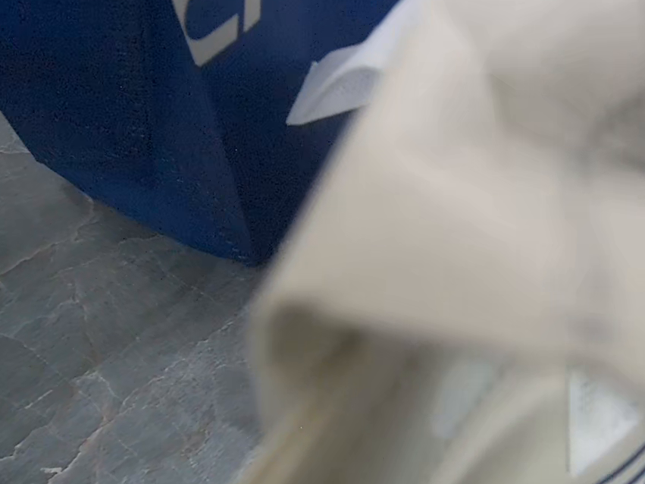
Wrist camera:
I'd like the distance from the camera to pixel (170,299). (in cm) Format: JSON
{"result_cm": 28.6}

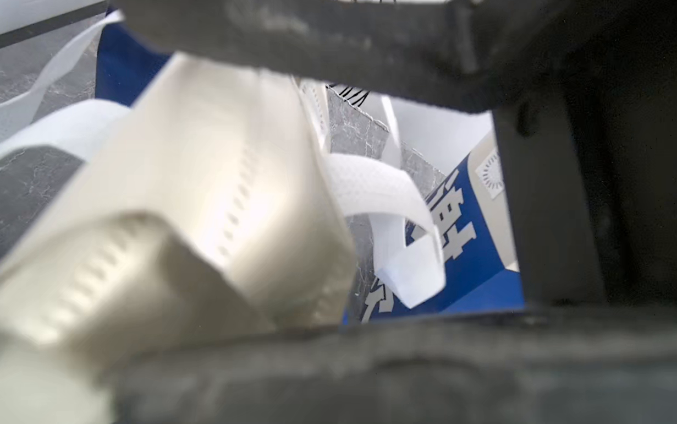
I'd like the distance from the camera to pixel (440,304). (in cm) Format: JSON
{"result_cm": 25.7}

